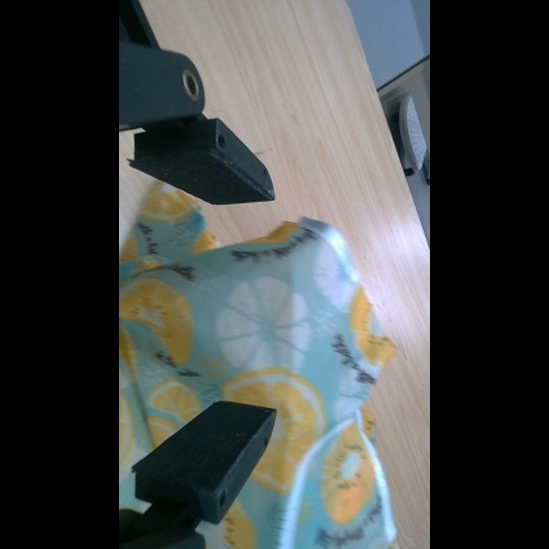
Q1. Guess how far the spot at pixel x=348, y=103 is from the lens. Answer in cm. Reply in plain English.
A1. The z-distance from the camera to the spot at pixel x=348, y=103 is 37.1 cm.

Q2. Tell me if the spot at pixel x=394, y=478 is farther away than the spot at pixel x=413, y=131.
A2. No.

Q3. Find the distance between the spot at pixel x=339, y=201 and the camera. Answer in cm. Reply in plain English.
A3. The camera depth at the spot at pixel x=339, y=201 is 33.9 cm.

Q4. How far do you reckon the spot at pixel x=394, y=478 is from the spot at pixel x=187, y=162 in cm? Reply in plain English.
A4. The 3D distance between the spot at pixel x=394, y=478 and the spot at pixel x=187, y=162 comes to 45.8 cm.

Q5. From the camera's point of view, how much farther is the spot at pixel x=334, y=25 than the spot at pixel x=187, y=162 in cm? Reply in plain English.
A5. Along the viewing axis, the spot at pixel x=334, y=25 lies beyond the spot at pixel x=187, y=162 by 29.3 cm.

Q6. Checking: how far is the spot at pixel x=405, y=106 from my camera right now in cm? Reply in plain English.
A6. The spot at pixel x=405, y=106 lies at roughly 156.9 cm from the camera.

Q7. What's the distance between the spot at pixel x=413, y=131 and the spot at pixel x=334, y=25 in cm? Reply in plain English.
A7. The straight-line distance between the spot at pixel x=413, y=131 and the spot at pixel x=334, y=25 is 148.6 cm.

